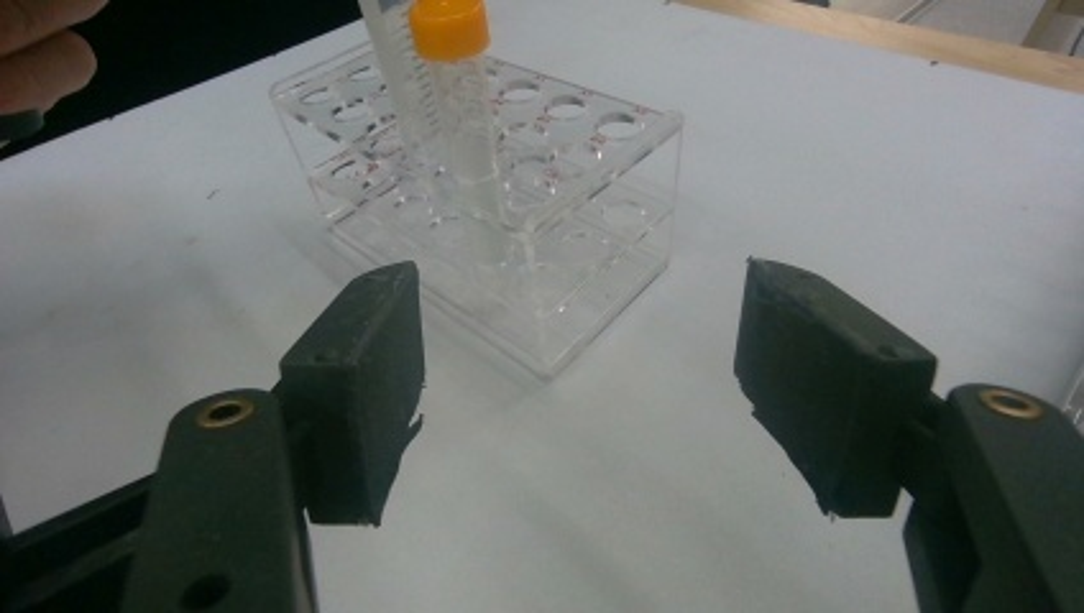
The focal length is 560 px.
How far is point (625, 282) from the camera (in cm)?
23.8
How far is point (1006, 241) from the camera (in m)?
0.238
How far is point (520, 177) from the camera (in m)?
0.182
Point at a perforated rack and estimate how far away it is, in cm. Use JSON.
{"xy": [589, 149], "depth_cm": 18.8}
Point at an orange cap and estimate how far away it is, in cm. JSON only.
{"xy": [448, 26], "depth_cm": 14.3}
